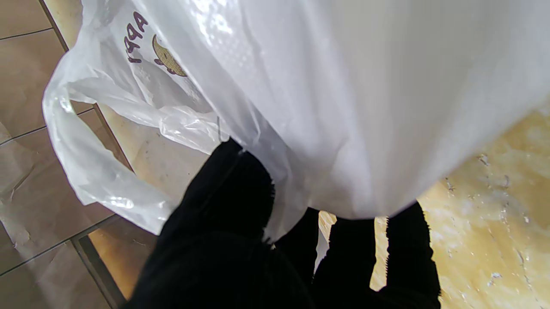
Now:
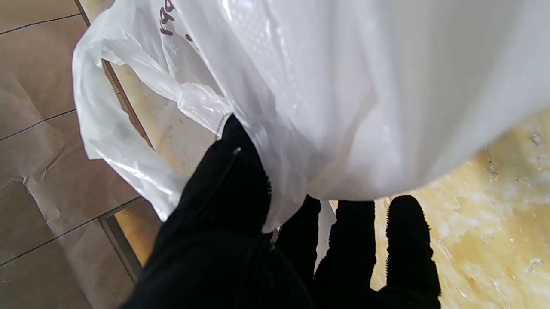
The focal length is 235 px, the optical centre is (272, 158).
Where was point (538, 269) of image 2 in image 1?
[498, 283]
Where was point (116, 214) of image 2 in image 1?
[90, 234]
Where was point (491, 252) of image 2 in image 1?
[456, 266]
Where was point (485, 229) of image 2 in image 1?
[449, 243]
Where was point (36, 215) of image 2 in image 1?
[3, 239]
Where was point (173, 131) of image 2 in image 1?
[150, 146]
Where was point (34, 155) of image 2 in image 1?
[1, 176]
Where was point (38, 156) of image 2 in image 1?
[6, 176]
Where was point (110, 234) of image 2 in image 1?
[84, 256]
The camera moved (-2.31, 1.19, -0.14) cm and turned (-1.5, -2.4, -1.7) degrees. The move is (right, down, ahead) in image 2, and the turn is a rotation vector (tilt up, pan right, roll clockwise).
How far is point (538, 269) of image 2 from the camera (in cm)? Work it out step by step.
Same point in image 1: (498, 283)
Lens distortion: too large to triangulate
Estimated depth: about 16.9 cm
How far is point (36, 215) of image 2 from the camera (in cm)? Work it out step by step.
Same point in image 1: (3, 239)
Lens distortion: too large to triangulate
Estimated depth: about 44.6 cm
